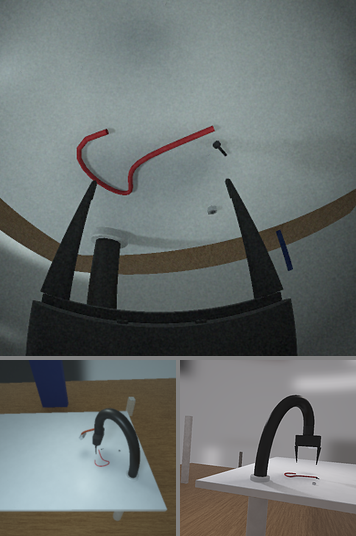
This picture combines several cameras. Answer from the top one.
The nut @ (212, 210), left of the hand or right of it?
right
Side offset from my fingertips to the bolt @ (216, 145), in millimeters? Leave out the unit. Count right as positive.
66
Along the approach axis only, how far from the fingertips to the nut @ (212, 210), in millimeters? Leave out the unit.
62
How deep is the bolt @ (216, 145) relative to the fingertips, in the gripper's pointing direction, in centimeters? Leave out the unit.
6.3
